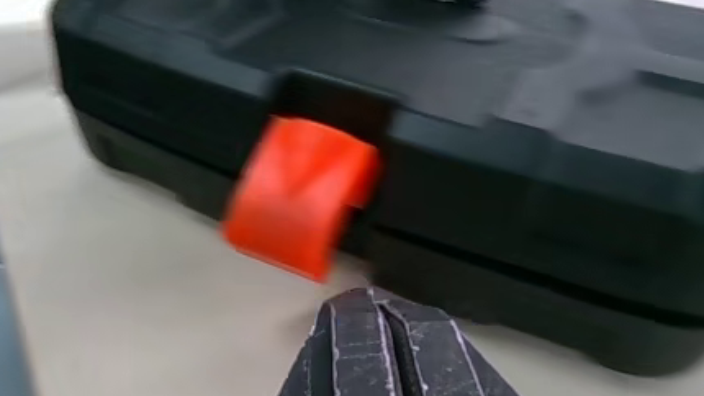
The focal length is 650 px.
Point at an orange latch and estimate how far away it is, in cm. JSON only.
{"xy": [310, 172], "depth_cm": 16.0}
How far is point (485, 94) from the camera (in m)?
0.171
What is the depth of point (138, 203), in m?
0.230
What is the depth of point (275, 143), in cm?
16.6
